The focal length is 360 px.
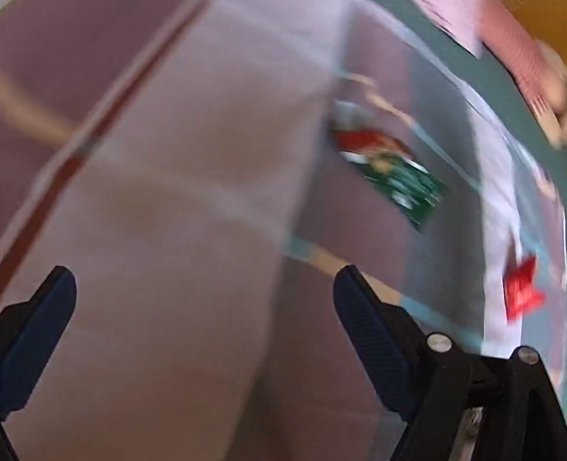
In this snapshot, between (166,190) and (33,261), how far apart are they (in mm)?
90

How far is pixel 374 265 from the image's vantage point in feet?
0.932

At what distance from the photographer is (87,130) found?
188 mm

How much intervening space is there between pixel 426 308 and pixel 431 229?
83 millimetres

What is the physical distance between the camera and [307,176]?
0.893 ft

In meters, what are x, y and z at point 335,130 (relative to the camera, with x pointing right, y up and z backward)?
(0.048, 0.087, -0.308)

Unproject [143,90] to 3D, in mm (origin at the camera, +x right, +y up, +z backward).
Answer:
(-95, 96, -217)

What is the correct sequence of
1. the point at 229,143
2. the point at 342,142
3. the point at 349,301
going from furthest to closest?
the point at 342,142
the point at 229,143
the point at 349,301

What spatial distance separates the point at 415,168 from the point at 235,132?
0.169m

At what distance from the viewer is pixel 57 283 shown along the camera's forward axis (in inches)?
3.37

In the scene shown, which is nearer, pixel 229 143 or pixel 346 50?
pixel 229 143

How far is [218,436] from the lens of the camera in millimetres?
181

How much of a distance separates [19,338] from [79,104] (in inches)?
7.03

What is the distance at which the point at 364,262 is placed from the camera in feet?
0.914

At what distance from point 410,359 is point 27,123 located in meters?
0.222

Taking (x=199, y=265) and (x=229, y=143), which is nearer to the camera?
(x=199, y=265)

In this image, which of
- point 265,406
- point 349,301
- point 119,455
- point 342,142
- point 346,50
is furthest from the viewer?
point 346,50

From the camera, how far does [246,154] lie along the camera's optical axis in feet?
0.811

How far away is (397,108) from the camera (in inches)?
15.12

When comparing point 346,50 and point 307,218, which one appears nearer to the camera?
point 307,218

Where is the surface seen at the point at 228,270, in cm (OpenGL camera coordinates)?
(-3.3, -2.5, -21.4)

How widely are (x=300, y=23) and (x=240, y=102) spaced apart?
0.163 meters

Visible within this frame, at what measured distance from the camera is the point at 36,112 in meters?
0.169
